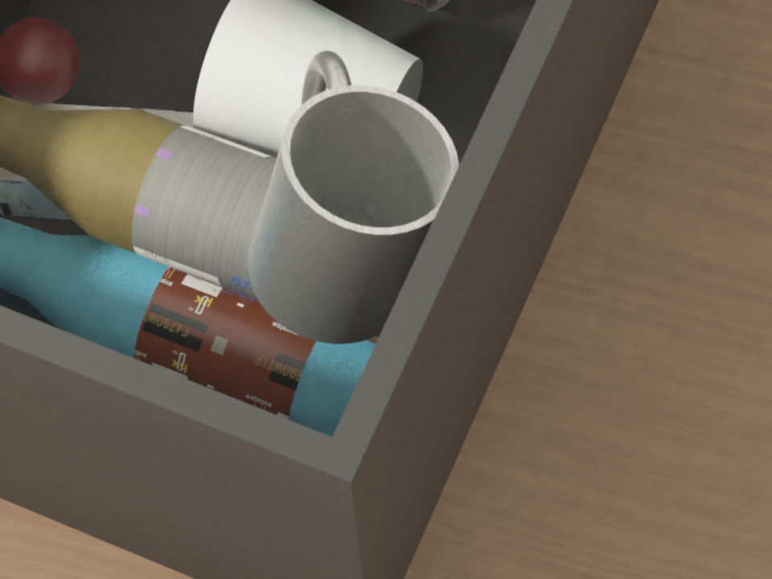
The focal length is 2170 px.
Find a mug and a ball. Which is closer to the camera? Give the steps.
Mug: pixel (359, 182), depth ≈ 88.3 cm
Ball: pixel (38, 60), depth ≈ 98.9 cm
Compare the depths: 88.3 < 98.9
Answer: mug
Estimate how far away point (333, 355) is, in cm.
93.4
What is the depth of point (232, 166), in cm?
92.1
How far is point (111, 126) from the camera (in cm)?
93.2
